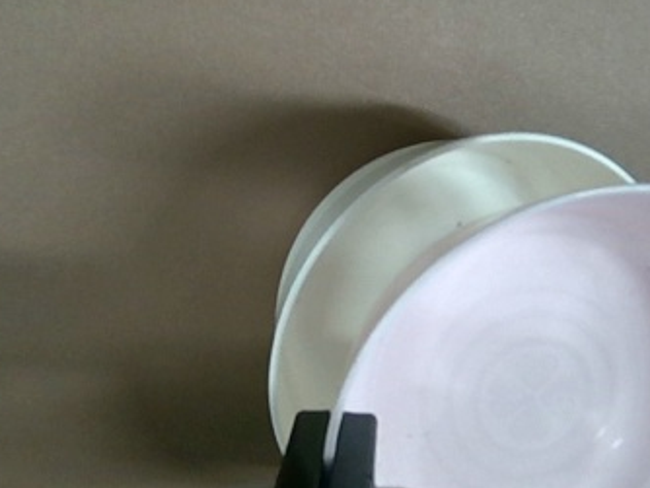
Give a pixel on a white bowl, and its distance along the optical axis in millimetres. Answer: x=396, y=238, 203 millimetres
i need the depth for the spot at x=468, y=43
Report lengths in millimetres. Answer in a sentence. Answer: From where the picture was taken, the spot at x=468, y=43 is about 213 millimetres away.
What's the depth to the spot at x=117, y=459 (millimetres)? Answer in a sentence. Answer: The image puts the spot at x=117, y=459 at a depth of 223 millimetres.
